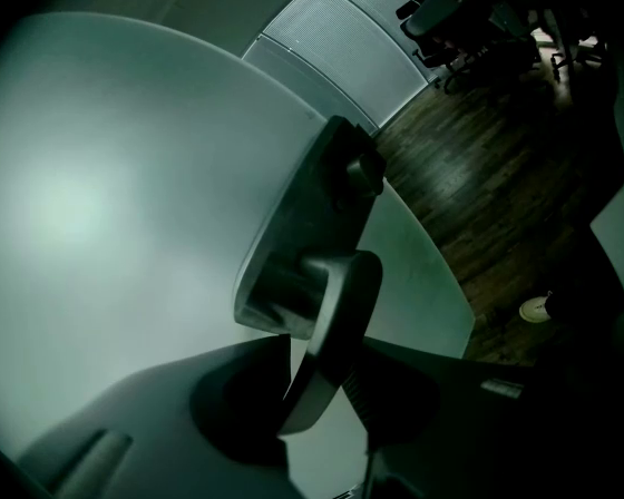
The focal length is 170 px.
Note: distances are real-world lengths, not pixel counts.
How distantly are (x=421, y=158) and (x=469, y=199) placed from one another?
737 millimetres

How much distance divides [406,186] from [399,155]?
1.815 feet

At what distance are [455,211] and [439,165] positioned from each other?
20.70 inches

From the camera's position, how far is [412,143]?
5.023 ft

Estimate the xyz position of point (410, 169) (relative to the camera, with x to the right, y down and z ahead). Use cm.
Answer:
(95.8, -79.0, 141.7)

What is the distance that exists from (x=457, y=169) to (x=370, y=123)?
1.805 meters

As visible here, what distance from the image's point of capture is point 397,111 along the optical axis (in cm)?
190.0

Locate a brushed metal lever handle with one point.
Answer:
[332, 301]

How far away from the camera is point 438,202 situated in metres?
1.057

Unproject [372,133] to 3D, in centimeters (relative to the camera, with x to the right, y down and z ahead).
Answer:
(92.0, -180.4, 221.1)

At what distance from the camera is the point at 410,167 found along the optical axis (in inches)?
56.45

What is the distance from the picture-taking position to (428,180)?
3.941ft

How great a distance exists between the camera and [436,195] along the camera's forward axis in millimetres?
1091

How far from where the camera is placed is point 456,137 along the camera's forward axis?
1067 mm

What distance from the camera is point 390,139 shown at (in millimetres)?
1915
